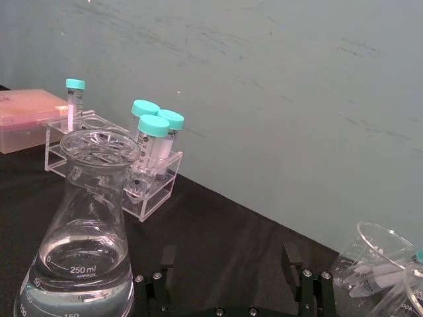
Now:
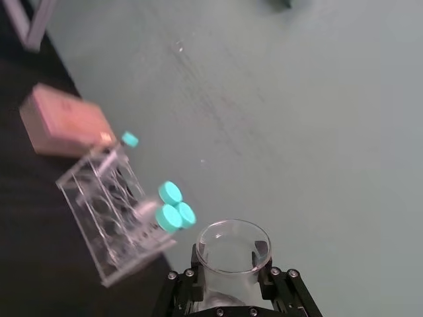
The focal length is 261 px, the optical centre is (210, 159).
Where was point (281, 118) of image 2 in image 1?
[227, 23]
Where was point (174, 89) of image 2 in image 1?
[107, 27]
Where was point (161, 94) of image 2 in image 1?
[94, 38]
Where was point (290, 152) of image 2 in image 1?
[245, 57]
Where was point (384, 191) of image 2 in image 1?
[343, 67]
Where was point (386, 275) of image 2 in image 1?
[360, 148]
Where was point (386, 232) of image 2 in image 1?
[352, 107]
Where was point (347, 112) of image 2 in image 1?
out of view
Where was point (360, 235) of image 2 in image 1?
[330, 118]
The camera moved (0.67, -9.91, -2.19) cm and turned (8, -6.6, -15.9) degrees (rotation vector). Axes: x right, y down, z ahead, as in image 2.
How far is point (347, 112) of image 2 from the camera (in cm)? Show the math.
In image 1: out of view, so can't triangulate
Estimated depth ≈ 58.3 cm
